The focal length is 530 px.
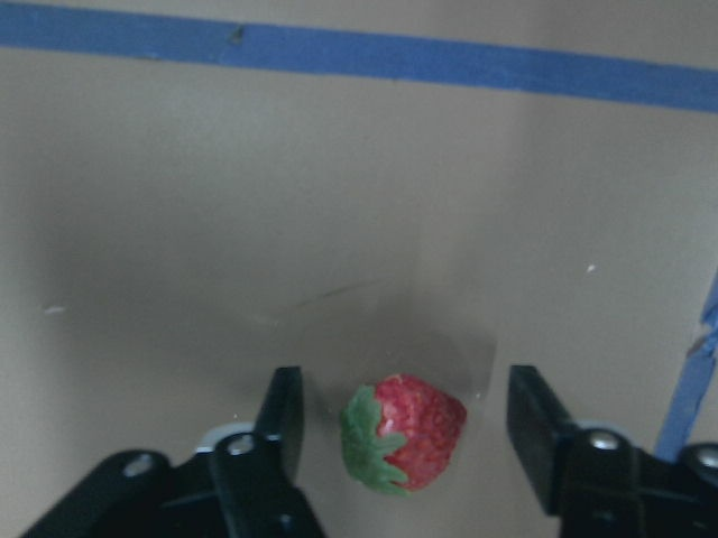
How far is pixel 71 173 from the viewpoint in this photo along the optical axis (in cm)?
13.3

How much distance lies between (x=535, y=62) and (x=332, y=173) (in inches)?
2.20

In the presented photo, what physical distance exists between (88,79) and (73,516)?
0.097m

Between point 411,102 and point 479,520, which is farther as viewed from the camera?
point 479,520

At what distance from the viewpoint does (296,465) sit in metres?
0.134

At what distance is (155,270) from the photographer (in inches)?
5.62

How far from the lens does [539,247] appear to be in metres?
0.142

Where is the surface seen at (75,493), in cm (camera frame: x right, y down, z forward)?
(-5.1, 4.0, 9.1)

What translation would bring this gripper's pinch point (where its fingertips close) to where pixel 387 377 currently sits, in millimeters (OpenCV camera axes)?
(-6, -6, -5)

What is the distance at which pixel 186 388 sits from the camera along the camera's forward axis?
0.511 ft

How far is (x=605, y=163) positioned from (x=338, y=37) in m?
0.074

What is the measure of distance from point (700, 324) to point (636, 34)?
0.083 meters

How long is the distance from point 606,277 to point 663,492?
0.062 m

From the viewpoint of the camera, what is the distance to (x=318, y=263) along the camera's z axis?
143 mm

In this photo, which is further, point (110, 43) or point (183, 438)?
point (183, 438)

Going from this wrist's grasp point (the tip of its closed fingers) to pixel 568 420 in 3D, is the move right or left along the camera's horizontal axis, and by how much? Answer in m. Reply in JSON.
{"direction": "right", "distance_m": 0.034}

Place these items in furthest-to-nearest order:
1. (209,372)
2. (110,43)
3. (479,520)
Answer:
(479,520)
(209,372)
(110,43)

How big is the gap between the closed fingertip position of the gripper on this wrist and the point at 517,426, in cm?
3.5

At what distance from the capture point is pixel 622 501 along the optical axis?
0.080 metres

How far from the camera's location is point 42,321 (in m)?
0.148

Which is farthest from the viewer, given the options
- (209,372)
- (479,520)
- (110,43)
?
(479,520)

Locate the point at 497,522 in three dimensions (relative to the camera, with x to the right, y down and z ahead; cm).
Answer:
(4.3, 8.5, 17.5)

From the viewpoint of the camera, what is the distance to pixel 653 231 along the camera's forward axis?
0.461 feet

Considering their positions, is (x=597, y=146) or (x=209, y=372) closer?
(x=597, y=146)

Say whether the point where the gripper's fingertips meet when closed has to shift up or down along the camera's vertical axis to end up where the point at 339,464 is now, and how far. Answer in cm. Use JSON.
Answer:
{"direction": "down", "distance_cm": 2.4}

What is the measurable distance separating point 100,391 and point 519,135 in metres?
0.139

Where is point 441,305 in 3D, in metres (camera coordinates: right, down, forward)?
(0.021, 0.011, 0.147)
